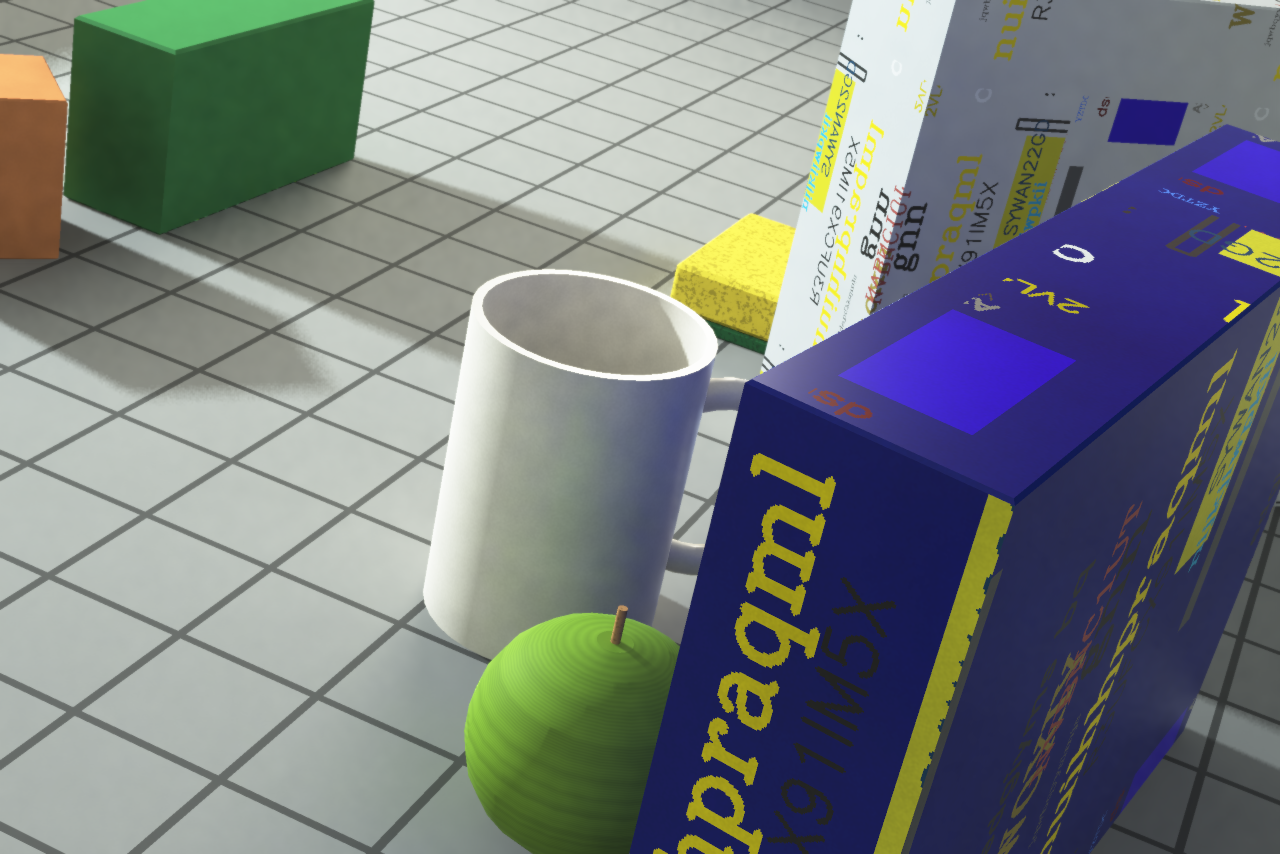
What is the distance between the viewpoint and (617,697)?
46.3 cm

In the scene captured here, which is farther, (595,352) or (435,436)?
(435,436)

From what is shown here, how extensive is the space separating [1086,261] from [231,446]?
33.7cm

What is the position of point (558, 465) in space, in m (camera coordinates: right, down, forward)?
(-0.023, 0.011, 0.535)

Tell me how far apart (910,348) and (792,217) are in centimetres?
62.0

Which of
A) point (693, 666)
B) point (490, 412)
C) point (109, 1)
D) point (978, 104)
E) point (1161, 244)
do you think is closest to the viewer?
point (693, 666)

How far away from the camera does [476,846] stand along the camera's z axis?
0.492m

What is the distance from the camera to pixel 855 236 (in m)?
0.645

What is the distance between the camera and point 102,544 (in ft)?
1.907

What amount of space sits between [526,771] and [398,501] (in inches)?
7.63

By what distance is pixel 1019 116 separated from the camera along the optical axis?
62.1 centimetres

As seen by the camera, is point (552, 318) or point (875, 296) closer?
point (552, 318)

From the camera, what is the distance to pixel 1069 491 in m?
0.332

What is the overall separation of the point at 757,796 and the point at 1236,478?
197 millimetres

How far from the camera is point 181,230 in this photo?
0.801m

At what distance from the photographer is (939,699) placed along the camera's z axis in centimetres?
32.2

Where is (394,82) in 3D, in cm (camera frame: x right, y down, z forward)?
(-13.3, -18.7, 103.1)

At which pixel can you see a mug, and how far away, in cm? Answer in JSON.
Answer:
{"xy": [568, 454], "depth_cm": 53.3}
